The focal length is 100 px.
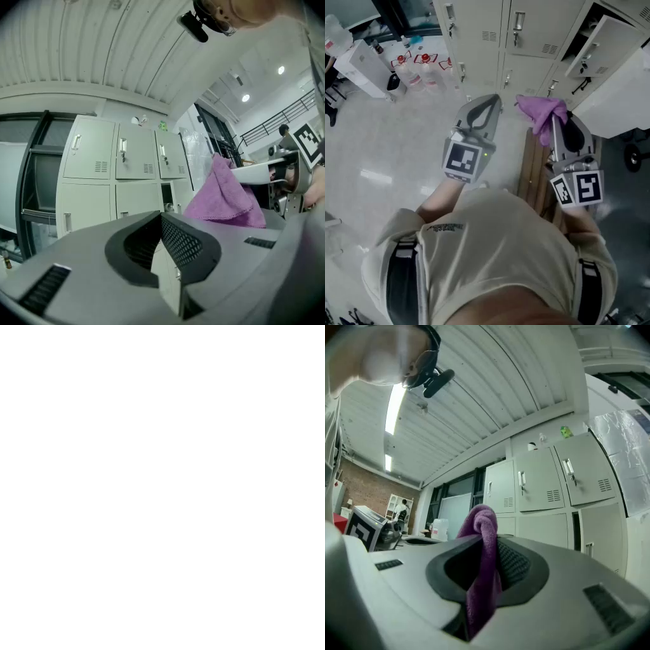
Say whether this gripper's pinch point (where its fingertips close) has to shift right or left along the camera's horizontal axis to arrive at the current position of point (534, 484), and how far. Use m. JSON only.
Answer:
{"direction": "right", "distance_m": 0.292}

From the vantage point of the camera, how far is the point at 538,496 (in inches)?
20.35

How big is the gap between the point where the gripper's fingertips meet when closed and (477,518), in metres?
0.017

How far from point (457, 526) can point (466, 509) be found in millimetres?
471

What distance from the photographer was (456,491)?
2.810 metres

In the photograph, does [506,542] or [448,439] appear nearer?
[506,542]

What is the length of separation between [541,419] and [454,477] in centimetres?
260.4

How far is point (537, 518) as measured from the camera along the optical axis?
480 mm

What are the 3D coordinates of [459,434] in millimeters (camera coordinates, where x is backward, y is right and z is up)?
(-1754, -573, 1068)

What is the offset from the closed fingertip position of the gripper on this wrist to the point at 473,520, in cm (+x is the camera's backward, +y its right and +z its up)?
(-0.8, -1.2, 1.0)

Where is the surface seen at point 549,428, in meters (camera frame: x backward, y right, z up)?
(-1.088, 0.876, 0.843)

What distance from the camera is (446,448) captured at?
2126 mm

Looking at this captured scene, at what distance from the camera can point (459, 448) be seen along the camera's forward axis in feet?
6.997

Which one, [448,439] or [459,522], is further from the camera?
[459,522]

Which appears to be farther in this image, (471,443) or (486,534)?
(471,443)

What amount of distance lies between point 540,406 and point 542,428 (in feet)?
1.255

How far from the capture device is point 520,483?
2.009 feet

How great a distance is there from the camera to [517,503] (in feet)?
1.978

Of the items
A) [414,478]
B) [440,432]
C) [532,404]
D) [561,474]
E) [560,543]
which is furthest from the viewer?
[414,478]

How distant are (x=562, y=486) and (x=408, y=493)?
5.112 metres

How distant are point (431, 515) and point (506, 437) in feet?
11.752

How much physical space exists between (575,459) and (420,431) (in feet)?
8.126

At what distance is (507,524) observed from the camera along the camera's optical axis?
59.8 centimetres

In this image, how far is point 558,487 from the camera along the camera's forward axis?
463mm

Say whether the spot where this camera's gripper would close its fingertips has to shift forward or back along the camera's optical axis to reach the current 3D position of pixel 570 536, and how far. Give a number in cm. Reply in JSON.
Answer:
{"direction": "forward", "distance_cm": 24.3}

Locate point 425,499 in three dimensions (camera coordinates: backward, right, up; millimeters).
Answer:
(-3505, -2505, -480)

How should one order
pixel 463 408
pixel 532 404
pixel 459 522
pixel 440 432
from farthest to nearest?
pixel 459 522
pixel 440 432
pixel 463 408
pixel 532 404
